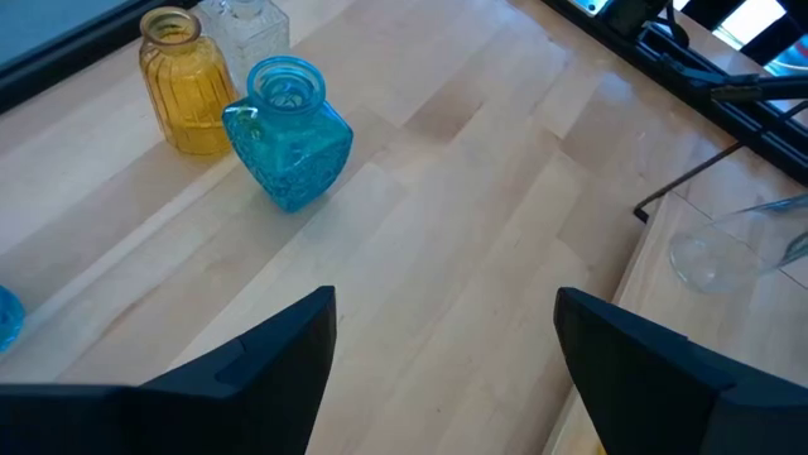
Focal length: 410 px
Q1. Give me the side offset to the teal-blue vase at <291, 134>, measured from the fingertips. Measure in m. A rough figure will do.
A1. It's 0.09m to the left.

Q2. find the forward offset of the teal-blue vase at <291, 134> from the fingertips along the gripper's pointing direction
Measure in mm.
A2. 174mm in the pointing direction.

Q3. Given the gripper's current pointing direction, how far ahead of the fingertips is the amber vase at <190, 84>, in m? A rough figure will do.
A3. Roughly 0.21m.

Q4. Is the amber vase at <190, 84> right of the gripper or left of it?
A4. Going by the photo, left.

